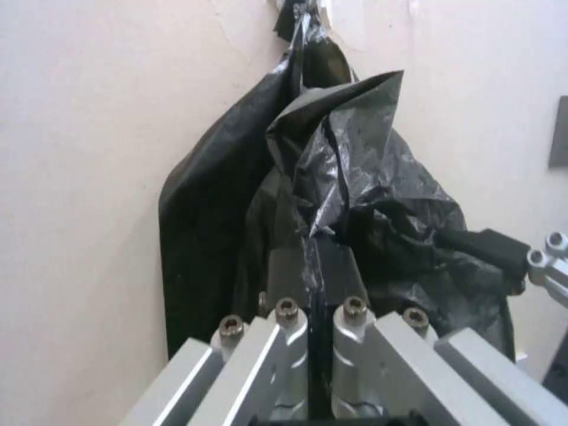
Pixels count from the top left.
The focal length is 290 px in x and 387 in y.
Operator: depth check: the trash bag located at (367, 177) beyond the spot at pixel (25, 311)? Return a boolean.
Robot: False
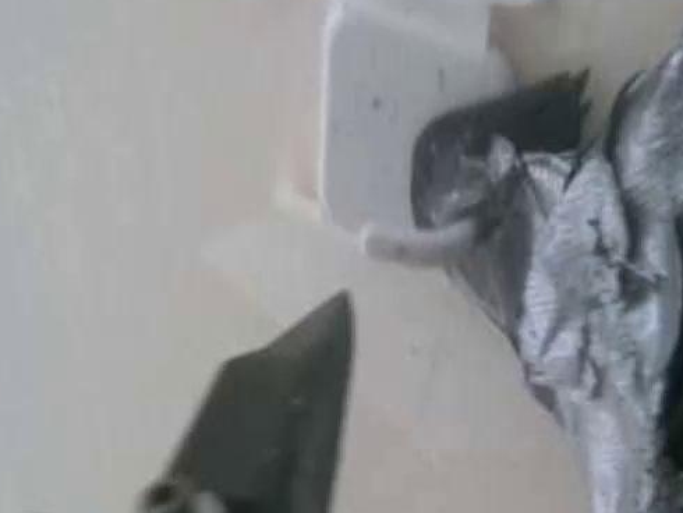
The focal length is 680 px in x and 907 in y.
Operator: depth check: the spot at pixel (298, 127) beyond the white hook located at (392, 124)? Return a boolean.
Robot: True
